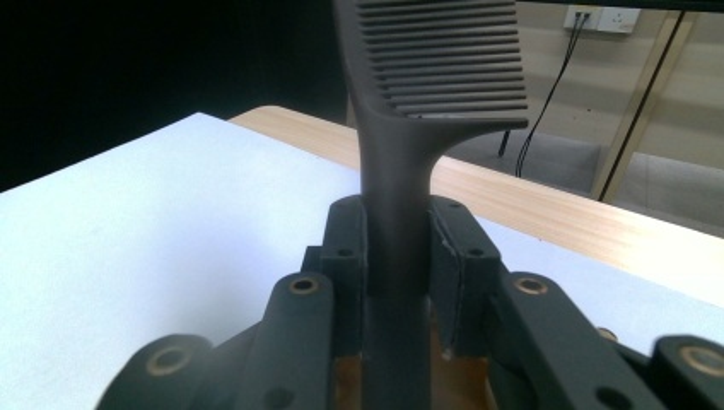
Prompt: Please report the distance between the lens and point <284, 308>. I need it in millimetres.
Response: approx. 63 mm

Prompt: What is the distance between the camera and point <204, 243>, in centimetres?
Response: approx. 25.8 cm

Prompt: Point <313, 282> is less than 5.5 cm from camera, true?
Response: no

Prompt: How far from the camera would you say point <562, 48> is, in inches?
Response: approx. 43.7 in

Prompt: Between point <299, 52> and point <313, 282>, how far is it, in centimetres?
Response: approx. 125.1 cm

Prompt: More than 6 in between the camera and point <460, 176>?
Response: yes

